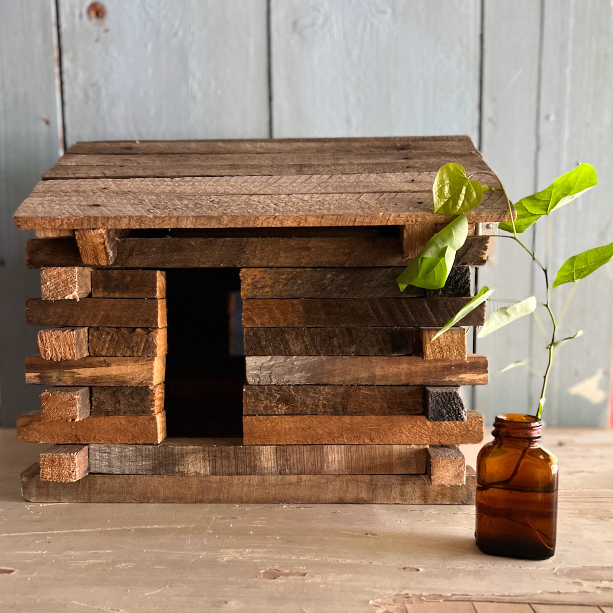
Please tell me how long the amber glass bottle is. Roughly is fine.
83 millimetres

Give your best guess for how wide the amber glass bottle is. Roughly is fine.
46 millimetres

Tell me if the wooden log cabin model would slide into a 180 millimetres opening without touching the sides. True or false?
false

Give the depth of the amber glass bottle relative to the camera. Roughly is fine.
514 millimetres

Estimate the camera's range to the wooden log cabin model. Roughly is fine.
580 millimetres

